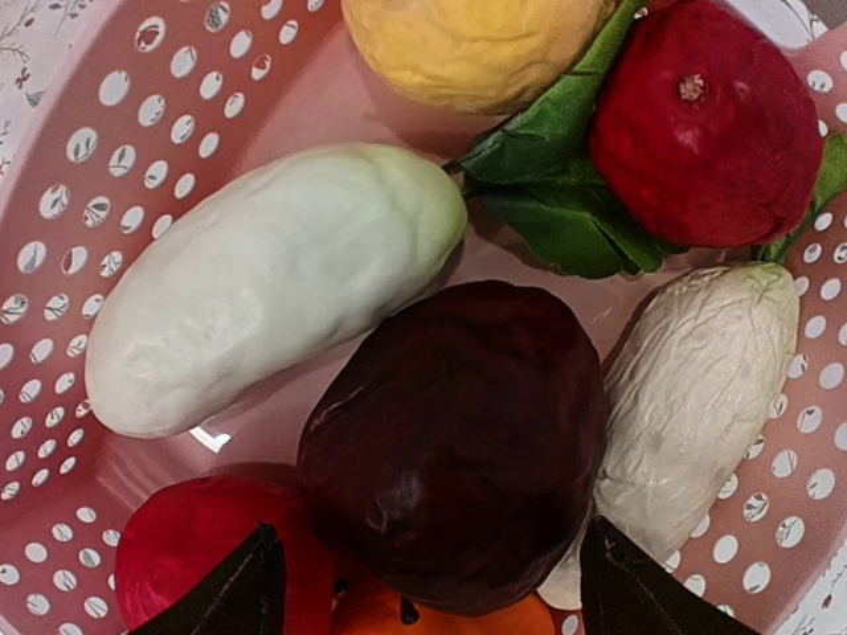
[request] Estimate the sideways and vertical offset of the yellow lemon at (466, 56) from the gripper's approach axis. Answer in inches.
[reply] 0.3 to the right, 4.0 up
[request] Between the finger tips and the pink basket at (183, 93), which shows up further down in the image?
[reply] the finger tips
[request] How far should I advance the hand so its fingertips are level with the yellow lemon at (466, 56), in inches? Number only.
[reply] 1.7
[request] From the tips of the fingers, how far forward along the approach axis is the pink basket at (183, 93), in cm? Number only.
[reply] 5.1
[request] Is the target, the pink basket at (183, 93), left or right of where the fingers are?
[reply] left
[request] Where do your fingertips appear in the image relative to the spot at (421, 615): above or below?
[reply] above
